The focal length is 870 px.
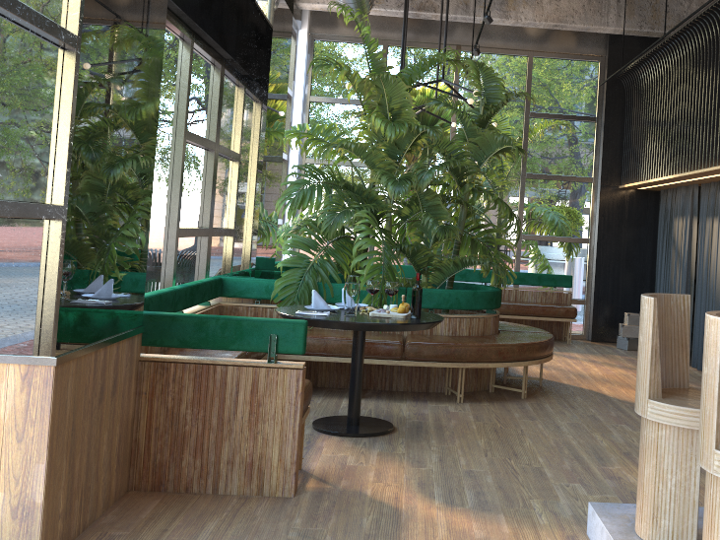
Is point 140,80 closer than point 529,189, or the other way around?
point 140,80

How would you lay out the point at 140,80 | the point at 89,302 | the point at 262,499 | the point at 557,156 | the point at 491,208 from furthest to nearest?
the point at 557,156 > the point at 491,208 > the point at 262,499 > the point at 140,80 > the point at 89,302

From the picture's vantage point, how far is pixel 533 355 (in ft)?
23.1

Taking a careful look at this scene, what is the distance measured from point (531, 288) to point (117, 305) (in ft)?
26.7

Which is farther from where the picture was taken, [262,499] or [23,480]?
[262,499]

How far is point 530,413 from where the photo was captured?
21.5 ft

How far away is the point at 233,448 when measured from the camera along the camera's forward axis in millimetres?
4402

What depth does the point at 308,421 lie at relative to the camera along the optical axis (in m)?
6.04

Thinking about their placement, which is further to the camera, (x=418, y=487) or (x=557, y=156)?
(x=557, y=156)

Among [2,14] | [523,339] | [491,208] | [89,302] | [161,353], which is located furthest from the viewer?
[491,208]

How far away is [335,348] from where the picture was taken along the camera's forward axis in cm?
676

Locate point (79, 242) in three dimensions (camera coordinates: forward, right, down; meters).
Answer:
(3.52, -1.07, -0.11)

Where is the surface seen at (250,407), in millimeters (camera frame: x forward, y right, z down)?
(4386, -515, 656)

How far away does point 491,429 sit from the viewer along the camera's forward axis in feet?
19.7

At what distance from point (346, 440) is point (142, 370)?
62.5 inches

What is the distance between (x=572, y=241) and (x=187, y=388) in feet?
25.9

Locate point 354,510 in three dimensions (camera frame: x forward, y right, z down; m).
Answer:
(4.22, -0.02, 1.12)

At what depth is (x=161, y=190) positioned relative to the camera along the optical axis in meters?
6.09

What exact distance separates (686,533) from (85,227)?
261 cm

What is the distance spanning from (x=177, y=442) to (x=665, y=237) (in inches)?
309

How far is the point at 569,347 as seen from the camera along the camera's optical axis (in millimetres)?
10551

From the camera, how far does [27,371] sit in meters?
3.41

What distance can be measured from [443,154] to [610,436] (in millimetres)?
3186
